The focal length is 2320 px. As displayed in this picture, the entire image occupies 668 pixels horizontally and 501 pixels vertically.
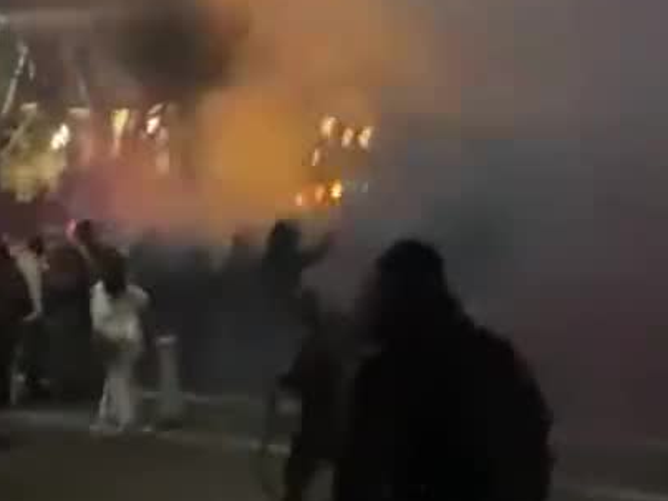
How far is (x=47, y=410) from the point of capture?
16.6 metres

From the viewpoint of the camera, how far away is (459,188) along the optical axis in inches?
1183

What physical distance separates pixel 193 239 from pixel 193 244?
3332mm

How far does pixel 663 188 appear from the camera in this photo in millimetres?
29375

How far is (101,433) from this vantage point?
15175mm

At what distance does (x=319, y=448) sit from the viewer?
9956 millimetres

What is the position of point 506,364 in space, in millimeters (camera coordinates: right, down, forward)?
(375, 248, 5101)

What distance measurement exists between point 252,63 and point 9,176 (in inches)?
356

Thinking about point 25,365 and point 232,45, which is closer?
point 25,365

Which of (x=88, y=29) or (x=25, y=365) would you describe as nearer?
(x=25, y=365)

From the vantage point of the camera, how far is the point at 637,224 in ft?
97.3

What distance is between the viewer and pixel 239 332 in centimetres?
1835

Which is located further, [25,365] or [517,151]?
[517,151]

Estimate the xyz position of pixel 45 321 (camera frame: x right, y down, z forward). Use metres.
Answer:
(-2.14, 0.52, 17.13)

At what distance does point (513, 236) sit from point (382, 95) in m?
2.61

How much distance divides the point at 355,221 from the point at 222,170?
20.7 feet

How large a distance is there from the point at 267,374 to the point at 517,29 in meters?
12.0

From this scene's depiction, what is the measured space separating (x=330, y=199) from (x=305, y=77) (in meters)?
2.15

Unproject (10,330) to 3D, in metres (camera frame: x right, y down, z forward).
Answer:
(-2.18, 0.54, 15.55)

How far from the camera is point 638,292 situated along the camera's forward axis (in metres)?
25.5

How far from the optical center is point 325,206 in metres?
31.0
